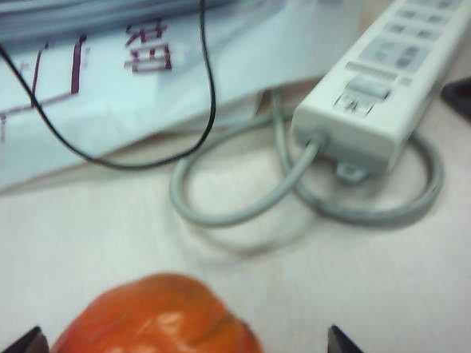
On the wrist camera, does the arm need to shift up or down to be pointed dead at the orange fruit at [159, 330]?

up

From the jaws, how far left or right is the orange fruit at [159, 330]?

0.4 cm to the left

